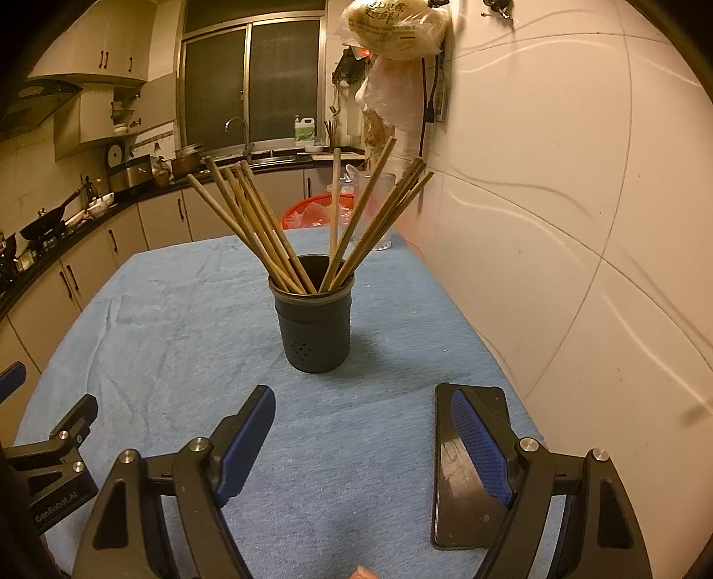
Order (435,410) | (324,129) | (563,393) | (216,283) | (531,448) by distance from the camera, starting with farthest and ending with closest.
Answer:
(324,129) > (216,283) > (563,393) > (435,410) > (531,448)

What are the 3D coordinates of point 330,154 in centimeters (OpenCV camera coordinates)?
(-17.8, -94.4, 141.2)

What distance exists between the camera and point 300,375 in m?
0.278

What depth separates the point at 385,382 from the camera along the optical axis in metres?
0.274

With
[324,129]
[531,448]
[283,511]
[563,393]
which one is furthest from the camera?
[324,129]

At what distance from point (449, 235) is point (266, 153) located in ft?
5.269

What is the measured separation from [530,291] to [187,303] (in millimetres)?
527

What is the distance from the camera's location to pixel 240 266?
46.3cm

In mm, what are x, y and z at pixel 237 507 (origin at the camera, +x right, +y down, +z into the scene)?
(-97, 152, 159)

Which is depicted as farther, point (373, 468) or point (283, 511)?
point (373, 468)

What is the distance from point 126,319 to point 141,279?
0.457 ft

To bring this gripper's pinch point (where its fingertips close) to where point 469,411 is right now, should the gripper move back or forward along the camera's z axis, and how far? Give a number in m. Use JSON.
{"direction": "back", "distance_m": 0.034}

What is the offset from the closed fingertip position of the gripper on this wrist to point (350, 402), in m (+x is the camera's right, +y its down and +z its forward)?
(-0.011, 0.048, 0.124)

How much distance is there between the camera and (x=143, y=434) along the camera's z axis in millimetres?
193

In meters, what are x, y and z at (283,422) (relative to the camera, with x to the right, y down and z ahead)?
(-0.071, 0.099, 0.231)

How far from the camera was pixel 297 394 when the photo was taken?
0.257 metres

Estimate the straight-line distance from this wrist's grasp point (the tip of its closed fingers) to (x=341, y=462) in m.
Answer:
0.113

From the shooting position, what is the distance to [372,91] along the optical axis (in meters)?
0.544

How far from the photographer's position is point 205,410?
0.754 ft

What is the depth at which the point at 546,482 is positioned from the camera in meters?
0.052

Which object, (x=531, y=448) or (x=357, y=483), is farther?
(x=357, y=483)

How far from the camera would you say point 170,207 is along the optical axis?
124.2 centimetres

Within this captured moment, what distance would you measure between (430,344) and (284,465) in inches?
8.35

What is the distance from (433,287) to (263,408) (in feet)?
1.209

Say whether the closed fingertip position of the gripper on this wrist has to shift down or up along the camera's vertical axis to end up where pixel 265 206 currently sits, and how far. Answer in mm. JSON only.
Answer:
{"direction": "up", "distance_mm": 145}

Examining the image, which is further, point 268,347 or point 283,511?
point 268,347

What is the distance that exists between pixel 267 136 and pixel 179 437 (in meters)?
2.100
